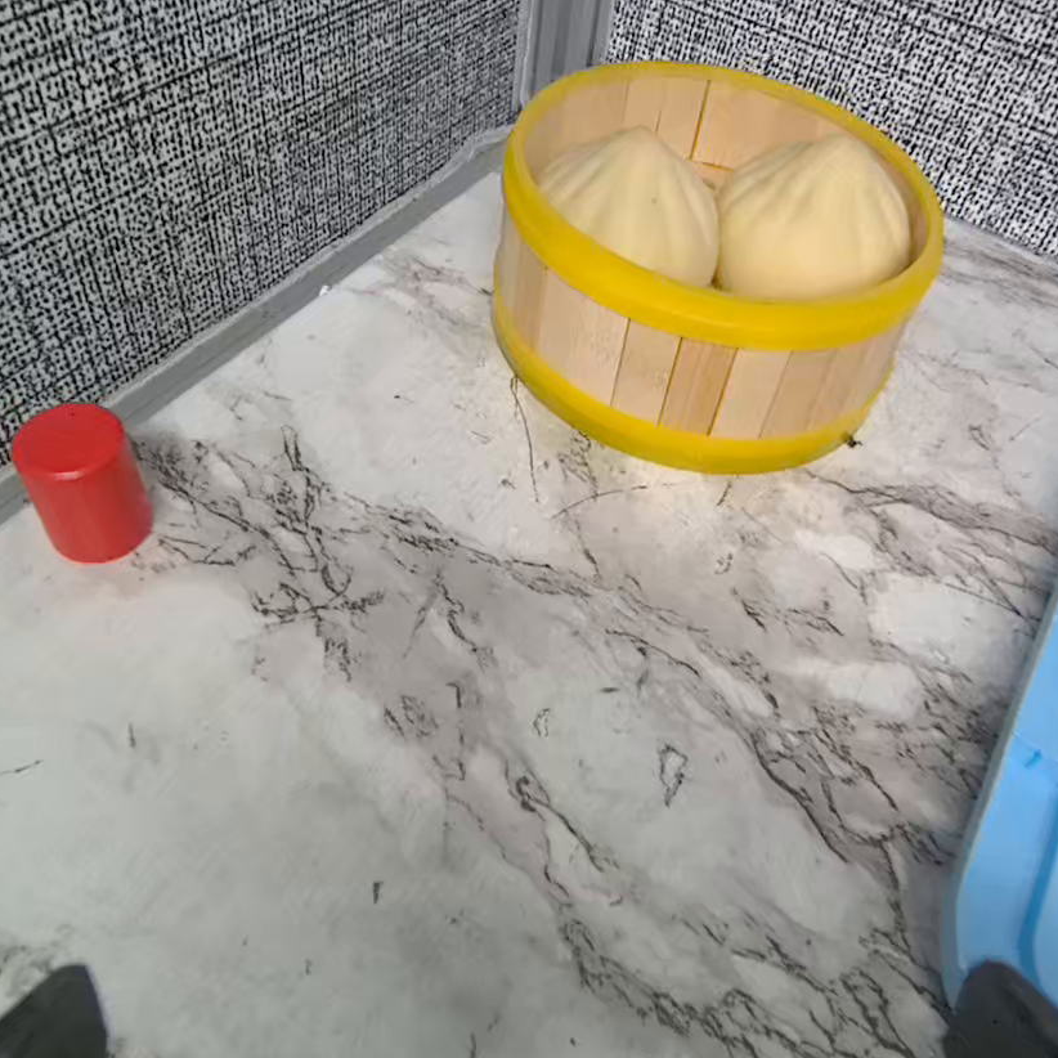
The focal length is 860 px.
(1) Someone mistakenly called the bigger of these two the smaller one. Which did they call smaller, the yellow steamer basket located at x=709, y=355 or the red cup?
(A) the yellow steamer basket
(B) the red cup
Solution: A
(2) Pushed sideways the short way to the frame's border, which border does the red cup hit, right or left?
(A) left
(B) right
Solution: A
